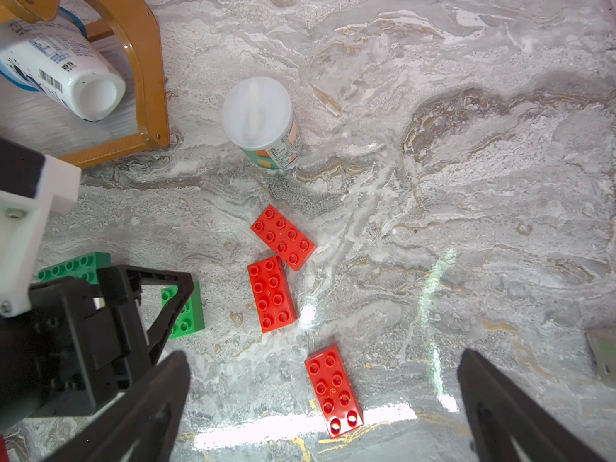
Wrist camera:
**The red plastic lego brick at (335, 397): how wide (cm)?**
3.2 centimetres

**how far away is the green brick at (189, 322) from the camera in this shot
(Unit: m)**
0.279 metres

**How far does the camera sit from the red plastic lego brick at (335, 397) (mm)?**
251 millimetres

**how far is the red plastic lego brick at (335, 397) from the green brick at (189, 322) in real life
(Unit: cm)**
15.6 centimetres

